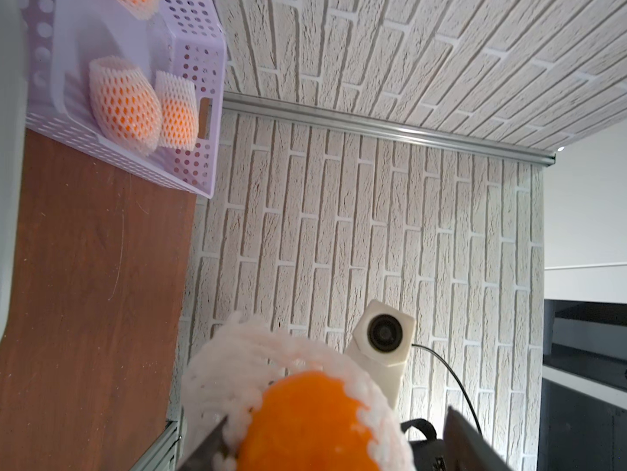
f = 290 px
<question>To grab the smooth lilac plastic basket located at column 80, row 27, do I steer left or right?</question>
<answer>That's left.</answer>
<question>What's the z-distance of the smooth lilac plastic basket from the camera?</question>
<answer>I'd say 29.7 cm.</answer>
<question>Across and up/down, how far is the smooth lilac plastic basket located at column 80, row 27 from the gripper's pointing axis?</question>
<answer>Shift 26.7 cm left and 14.8 cm up.</answer>
